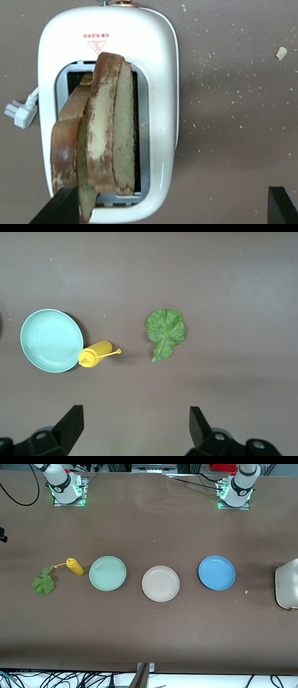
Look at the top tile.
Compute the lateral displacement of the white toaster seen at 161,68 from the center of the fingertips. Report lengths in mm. Left by 22 mm.
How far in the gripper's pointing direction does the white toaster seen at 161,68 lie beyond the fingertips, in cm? About 15.2 cm.
